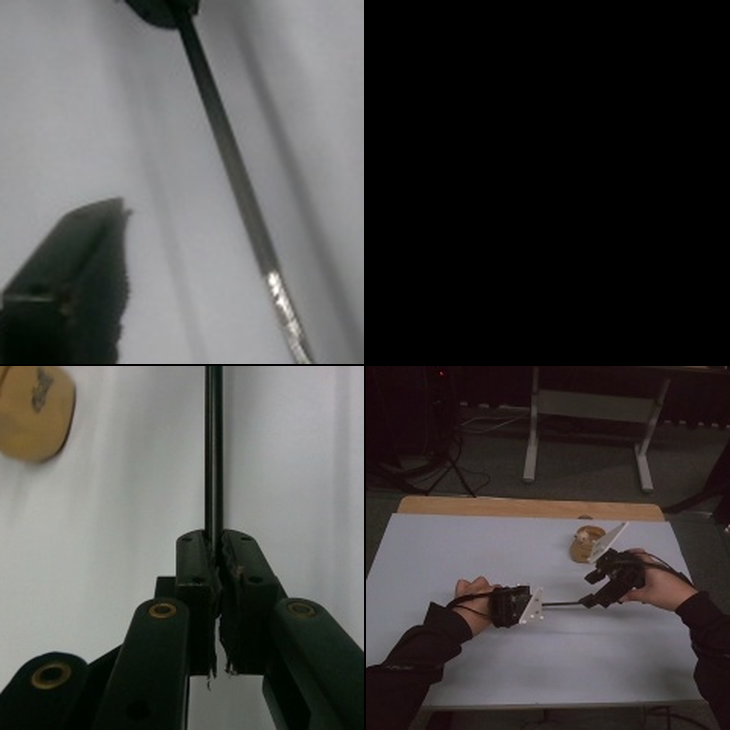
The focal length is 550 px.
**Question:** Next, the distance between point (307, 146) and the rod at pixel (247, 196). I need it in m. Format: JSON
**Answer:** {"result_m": 0.035}

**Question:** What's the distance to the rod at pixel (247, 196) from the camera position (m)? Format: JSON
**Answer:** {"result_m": 0.224}

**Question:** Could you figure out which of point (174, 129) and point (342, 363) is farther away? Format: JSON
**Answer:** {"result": "point (174, 129)"}

